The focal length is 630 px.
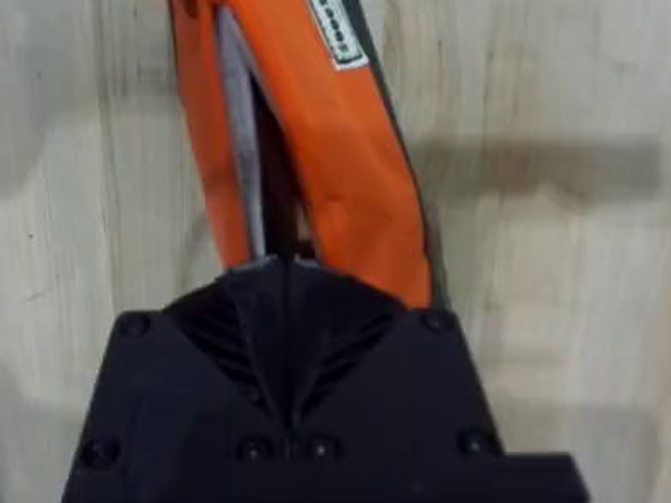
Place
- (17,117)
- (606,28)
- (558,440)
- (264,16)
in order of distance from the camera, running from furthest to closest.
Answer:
1. (558,440)
2. (17,117)
3. (606,28)
4. (264,16)

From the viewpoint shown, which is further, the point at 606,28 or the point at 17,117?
the point at 17,117

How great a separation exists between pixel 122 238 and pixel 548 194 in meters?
0.208

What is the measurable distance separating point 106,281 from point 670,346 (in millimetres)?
278

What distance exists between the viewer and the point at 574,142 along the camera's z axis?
11.36 inches

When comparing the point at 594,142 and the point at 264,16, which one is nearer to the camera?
the point at 264,16

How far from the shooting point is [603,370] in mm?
316

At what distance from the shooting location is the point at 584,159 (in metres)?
0.290

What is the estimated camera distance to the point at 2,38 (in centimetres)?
29.0

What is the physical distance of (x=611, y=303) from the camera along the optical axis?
307mm

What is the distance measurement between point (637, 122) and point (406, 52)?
0.105m

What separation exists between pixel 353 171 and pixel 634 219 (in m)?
0.149

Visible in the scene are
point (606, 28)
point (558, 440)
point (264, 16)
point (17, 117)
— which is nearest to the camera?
point (264, 16)

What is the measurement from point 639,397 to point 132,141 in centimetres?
27.6

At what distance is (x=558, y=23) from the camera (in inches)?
10.86

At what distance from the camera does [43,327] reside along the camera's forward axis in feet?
1.081

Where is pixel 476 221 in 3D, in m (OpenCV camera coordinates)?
(0.066, -0.014, 0.300)

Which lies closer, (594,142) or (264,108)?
(264,108)

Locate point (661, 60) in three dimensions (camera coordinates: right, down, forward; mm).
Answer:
(139, -82, 278)

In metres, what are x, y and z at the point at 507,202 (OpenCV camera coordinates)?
(0.079, -0.023, 0.297)

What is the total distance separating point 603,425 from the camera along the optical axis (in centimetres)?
32.3

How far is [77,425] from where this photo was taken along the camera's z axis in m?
0.344

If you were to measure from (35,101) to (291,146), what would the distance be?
6.36 inches
